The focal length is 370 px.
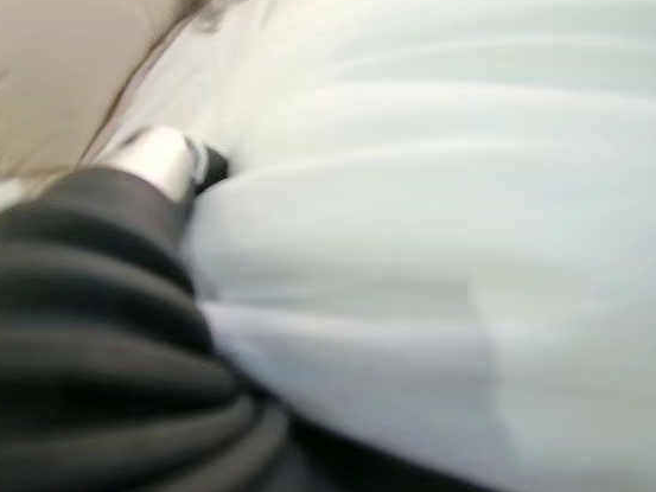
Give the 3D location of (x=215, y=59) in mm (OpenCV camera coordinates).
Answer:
(-210, -350, 660)

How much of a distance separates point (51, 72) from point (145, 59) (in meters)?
0.202

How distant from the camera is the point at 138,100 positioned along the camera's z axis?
64.6 centimetres

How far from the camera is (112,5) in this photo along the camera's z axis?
0.713 m

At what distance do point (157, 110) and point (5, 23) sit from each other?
0.321 meters

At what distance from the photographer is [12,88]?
54.5cm

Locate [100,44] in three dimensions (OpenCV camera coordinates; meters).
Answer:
(-0.433, -0.385, 0.656)

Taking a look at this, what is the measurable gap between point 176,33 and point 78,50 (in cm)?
24.3

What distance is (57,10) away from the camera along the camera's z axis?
0.646m

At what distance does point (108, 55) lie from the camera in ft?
2.168

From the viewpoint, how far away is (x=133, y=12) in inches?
29.01

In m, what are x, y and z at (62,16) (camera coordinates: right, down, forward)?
(-0.501, -0.436, 0.643)

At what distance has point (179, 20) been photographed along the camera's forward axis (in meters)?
0.832

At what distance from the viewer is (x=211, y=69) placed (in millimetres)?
638

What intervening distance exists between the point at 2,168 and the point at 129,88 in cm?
25.6

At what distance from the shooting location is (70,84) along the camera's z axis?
0.588m
